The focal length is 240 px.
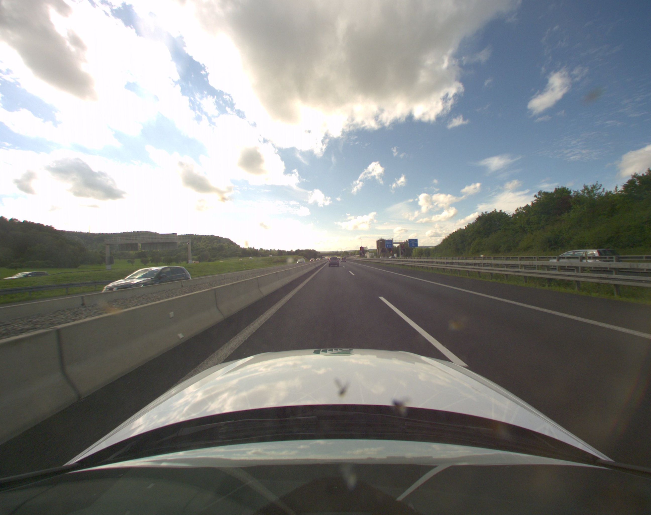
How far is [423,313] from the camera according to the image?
21.4 feet

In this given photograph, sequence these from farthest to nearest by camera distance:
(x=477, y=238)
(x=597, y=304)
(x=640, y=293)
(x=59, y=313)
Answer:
(x=477, y=238)
(x=640, y=293)
(x=597, y=304)
(x=59, y=313)

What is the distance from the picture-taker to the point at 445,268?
2187cm

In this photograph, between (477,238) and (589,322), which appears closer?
(589,322)

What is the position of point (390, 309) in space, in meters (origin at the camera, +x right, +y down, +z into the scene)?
(1.73, 1.53, 7.01)

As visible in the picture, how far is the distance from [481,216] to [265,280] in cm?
7121

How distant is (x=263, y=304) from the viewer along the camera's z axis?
828 centimetres

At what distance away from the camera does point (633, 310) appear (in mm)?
6273

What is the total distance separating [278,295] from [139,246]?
6896 cm

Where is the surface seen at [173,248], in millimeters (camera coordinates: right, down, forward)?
(-39738, -1874, 62038)

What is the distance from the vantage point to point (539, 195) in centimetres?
4758

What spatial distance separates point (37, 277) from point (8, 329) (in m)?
29.6

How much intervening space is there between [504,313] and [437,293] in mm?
3379

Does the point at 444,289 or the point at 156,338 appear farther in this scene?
the point at 444,289

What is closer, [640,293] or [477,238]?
[640,293]

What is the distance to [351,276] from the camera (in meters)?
19.2

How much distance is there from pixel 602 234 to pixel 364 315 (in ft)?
133

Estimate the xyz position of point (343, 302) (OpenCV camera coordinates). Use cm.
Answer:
(45, 157, 830)

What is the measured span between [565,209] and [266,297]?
52.5 meters

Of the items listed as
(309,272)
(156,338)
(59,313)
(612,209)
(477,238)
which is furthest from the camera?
(477,238)

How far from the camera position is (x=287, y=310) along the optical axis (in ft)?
23.6

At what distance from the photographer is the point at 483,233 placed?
65.3 m

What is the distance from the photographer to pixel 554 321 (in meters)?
5.36
